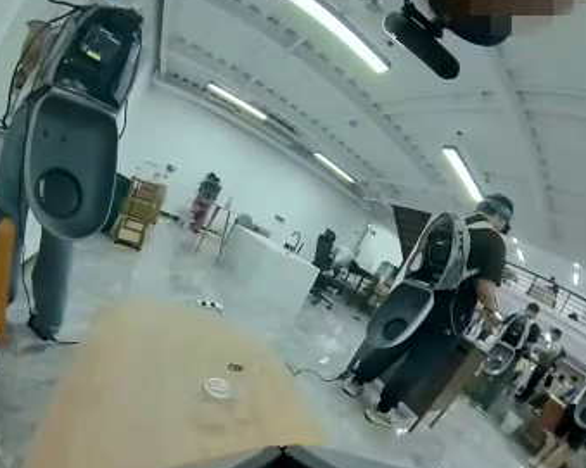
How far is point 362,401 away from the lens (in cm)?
148.0

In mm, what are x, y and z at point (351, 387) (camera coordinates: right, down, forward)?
(431, 1043, 1575)

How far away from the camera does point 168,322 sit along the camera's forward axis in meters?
0.581

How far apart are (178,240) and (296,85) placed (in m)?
2.788

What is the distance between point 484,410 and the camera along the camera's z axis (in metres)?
2.522

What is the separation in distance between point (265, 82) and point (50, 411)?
15.224ft

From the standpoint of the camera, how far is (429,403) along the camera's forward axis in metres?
1.373

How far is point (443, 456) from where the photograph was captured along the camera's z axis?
1202mm

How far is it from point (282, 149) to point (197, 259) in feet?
7.940

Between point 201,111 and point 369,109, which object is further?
point 201,111

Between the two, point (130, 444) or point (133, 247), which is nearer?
point (130, 444)

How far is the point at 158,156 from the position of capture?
412.4 centimetres

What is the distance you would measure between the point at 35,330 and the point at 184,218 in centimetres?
374.0

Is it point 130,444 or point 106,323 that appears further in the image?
point 106,323

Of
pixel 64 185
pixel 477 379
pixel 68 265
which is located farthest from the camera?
pixel 477 379

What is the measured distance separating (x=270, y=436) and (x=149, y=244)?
2.884m

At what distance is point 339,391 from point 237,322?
0.900 meters

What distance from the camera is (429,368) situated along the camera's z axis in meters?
1.378

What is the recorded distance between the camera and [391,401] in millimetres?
1403

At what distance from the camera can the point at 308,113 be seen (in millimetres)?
4423

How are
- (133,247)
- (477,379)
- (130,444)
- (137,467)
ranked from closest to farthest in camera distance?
(137,467) → (130,444) → (133,247) → (477,379)

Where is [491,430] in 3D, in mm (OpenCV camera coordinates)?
(2311, 1988, 1963)

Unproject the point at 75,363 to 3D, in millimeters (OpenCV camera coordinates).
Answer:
(-354, 185, 303)
